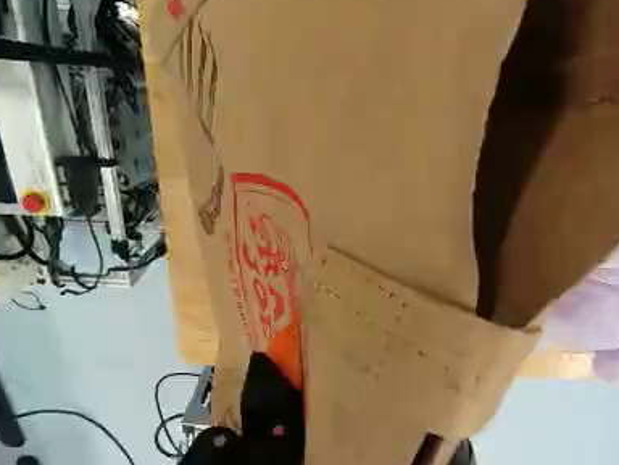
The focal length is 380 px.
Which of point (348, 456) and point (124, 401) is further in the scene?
point (124, 401)

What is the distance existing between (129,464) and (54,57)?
1.627m

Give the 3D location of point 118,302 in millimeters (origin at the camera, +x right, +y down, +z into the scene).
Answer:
(-637, 236, 1259)

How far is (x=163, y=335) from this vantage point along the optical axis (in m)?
1.304

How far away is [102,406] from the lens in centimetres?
141.9

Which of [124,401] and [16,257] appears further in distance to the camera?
[124,401]

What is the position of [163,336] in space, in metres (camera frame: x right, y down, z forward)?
(-0.509, 0.364, 1.307)

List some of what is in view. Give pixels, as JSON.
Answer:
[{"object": "paper bag", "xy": [386, 67]}]

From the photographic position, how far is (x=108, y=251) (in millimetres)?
778

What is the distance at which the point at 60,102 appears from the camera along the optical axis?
0.609 m

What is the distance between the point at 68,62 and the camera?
1.804 ft

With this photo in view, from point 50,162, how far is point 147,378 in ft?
3.399

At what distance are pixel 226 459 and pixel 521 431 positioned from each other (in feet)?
5.800

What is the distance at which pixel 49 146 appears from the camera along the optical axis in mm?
590

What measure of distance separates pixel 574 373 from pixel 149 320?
1200mm

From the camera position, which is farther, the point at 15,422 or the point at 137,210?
the point at 15,422

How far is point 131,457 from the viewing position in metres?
1.511

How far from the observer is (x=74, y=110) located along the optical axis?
631mm
